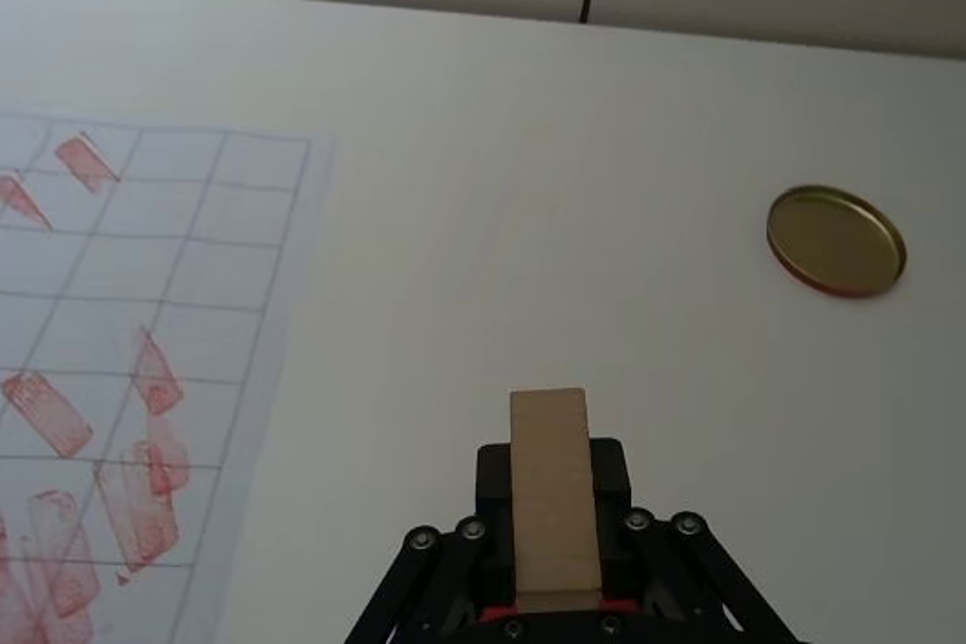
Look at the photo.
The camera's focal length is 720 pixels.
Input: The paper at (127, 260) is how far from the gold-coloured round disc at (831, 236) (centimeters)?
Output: Roughly 31.0 cm in a straight line.
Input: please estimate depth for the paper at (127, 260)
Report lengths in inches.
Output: 11.4 in or so.
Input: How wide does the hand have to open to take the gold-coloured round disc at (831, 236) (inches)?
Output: Somewhere near 2.5 in.
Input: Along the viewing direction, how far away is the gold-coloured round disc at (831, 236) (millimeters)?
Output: Roughly 339 mm.
